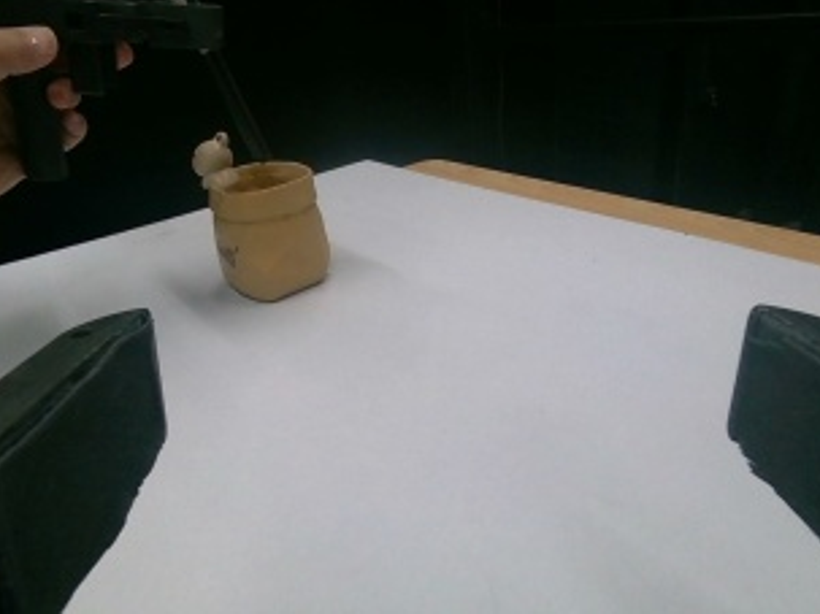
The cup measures 70 mm across.
